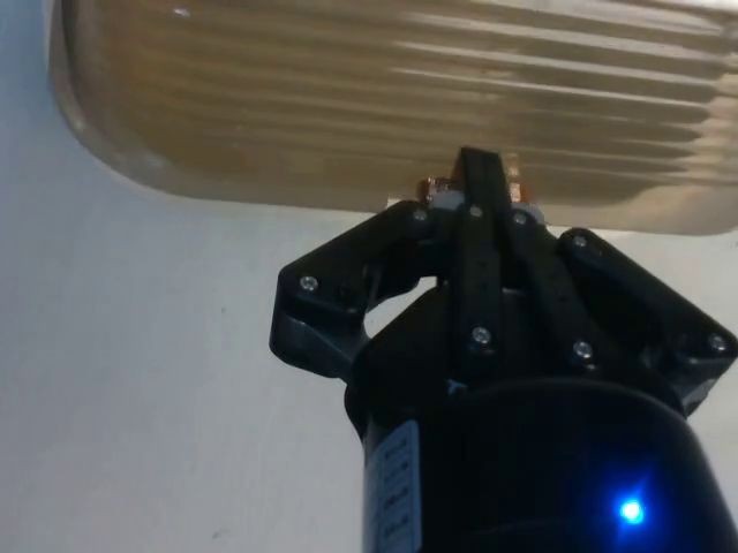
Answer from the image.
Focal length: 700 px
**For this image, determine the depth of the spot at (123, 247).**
Approx. 50.9 cm

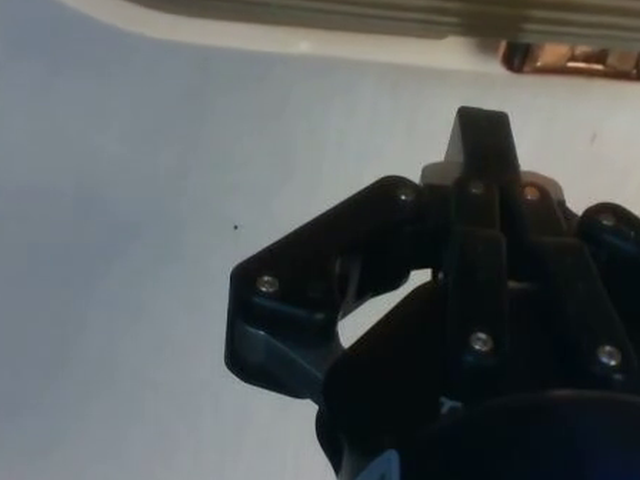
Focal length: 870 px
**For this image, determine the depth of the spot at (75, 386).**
Approx. 47.2 cm

